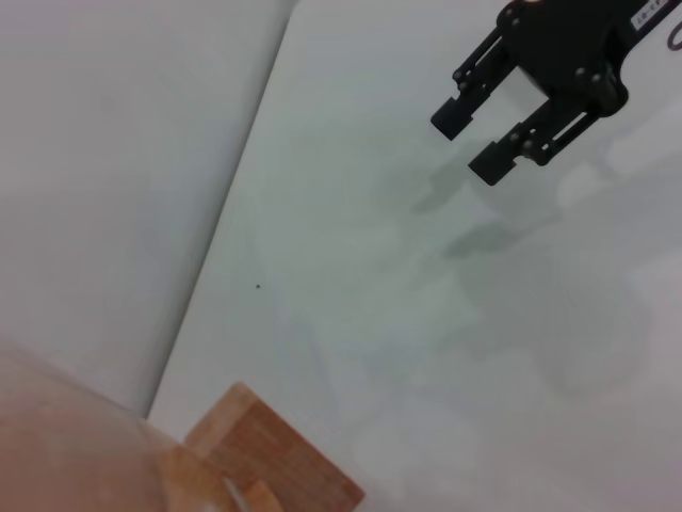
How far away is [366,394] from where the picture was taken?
39.8 centimetres

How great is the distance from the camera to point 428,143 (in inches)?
19.39

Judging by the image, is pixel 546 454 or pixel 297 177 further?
pixel 297 177

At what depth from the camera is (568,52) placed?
0.311 m

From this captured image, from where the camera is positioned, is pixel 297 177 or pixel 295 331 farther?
pixel 297 177

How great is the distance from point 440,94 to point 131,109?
9.26 inches

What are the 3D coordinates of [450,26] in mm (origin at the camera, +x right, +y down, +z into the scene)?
(99, -199, 557)

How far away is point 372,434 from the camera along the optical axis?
38.2 centimetres

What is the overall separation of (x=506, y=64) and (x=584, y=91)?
0.093 m

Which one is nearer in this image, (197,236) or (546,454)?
(546,454)

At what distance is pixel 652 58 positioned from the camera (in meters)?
0.463

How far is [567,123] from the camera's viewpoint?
309mm

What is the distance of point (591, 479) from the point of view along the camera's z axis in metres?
0.330

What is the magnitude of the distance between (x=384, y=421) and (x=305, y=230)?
0.543 ft

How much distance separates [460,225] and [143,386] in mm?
247

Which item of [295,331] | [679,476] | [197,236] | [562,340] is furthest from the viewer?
[197,236]

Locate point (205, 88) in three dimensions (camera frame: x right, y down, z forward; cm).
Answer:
(-10.6, -14.1, 53.6)

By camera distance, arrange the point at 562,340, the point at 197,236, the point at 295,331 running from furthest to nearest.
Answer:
the point at 197,236, the point at 295,331, the point at 562,340

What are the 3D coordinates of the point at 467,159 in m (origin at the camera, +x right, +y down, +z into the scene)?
(0.096, -0.072, 0.471)

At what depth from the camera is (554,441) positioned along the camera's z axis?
0.346 m

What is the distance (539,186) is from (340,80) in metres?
0.216

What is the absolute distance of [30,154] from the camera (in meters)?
0.388

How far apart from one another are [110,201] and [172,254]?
6.8cm
